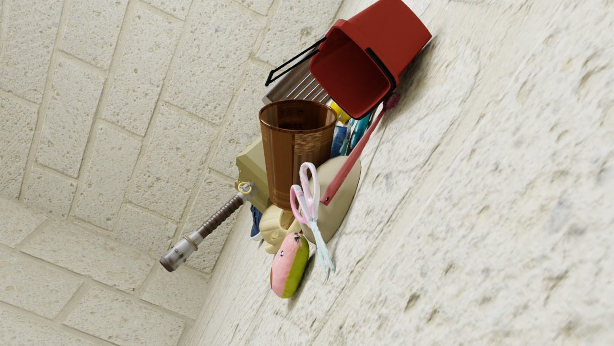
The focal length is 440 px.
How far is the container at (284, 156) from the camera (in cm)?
78.4
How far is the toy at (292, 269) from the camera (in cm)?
71.2
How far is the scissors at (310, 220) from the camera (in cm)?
60.9
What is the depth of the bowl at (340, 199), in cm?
69.7
